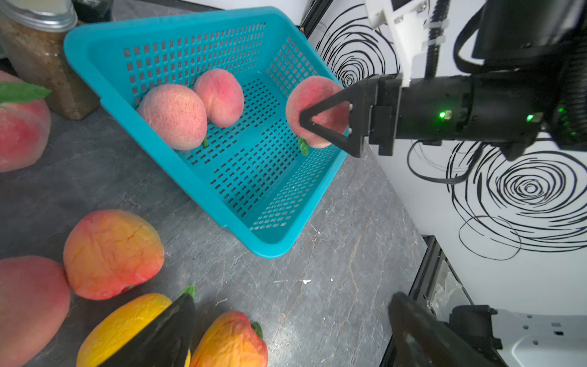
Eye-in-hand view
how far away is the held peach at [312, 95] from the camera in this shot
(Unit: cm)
Somewhere near 23.7 cm.
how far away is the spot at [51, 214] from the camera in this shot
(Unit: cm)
The depth is 19.9 cm.
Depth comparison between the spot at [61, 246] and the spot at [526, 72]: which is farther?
The spot at [61, 246] is more distant.
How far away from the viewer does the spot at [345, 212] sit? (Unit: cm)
Maybe 44.2 cm.
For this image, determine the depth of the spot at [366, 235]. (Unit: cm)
That's 45.4 cm.
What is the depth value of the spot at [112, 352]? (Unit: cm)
Close to 14.6 cm.
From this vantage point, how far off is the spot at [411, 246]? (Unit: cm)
53.6 cm.
